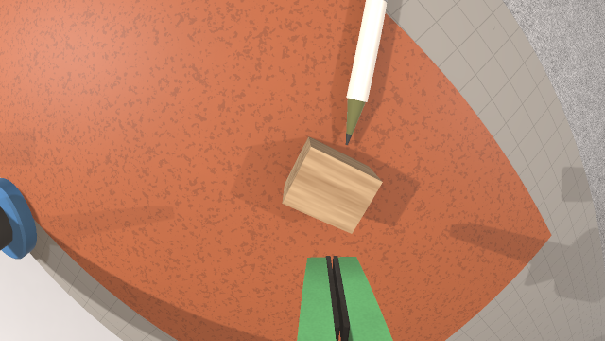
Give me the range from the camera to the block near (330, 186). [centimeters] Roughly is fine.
17
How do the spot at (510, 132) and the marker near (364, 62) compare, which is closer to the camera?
marker near (364, 62)
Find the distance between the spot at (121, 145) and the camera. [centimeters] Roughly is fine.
20
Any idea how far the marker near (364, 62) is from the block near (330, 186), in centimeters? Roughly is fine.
8
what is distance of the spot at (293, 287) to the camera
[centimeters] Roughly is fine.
23
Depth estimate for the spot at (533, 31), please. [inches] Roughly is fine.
30
